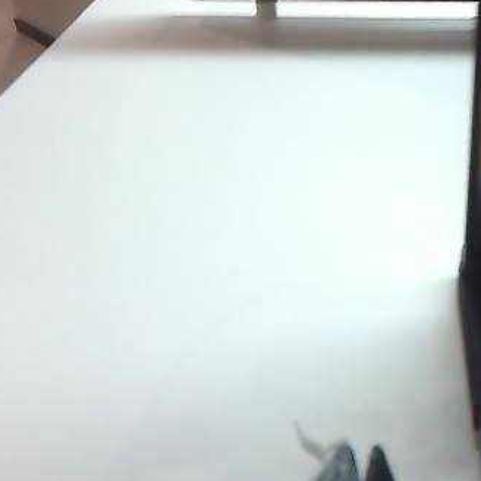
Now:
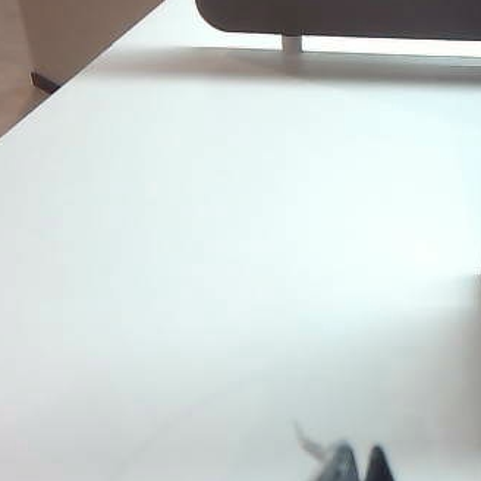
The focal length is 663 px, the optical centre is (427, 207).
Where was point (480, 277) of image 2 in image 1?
[453, 283]
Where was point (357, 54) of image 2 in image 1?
[334, 20]
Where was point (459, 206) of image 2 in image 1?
[436, 199]
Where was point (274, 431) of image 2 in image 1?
[247, 466]
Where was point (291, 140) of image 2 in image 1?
[265, 126]
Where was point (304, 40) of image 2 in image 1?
[279, 5]
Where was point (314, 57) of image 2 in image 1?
[290, 24]
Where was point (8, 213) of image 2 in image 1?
out of view
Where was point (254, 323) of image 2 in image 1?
[227, 344]
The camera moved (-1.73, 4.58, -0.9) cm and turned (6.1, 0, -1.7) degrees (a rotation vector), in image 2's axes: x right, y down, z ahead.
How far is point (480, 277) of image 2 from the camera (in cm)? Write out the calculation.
In image 1: (453, 283)
Lens distortion: small
Corrected for the turn = (453, 283) rotated by (-6.1, 0, 1.7) degrees = (450, 356)
Shift in y = 356 - 277 = 79 px
Pixels from centre = 356 - 207 = 149 px
Depth = (focal length * move down - pixels from centre * move ahead) / shift = (663 * 4.58 - 149 * (-0.9)) / 79 = (3036.54 - (-134.1)) / 79 = 3170.64 / 79 = 40.1 cm
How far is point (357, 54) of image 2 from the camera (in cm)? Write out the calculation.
In image 1: (334, 20)
Lens distortion: small
Corrected for the turn = (334, 20) rotated by (-6.1, 0, 1.7) degrees = (341, 92)
Shift in y = 92 - 54 = 38 px
Pixels from centre = 92 - 207 = -115 px
Depth = (focal length * move down - pixels from centre * move ahead) / shift = (663 * 4.58 - (-115) * (-0.9)) / 38 = (3036.54 - 103.5) / 38 = 2933.04 / 38 = 77.2 cm
